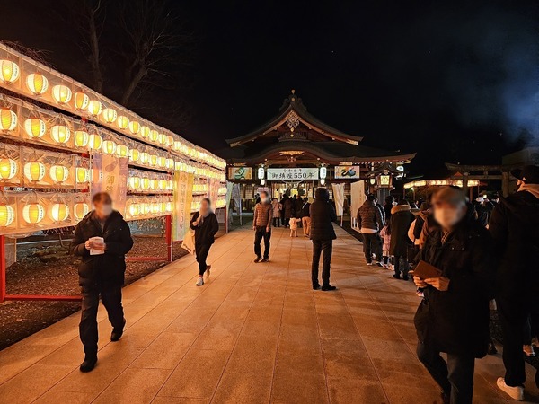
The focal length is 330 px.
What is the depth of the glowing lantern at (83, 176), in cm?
626.6
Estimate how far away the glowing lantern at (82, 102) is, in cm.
619.9
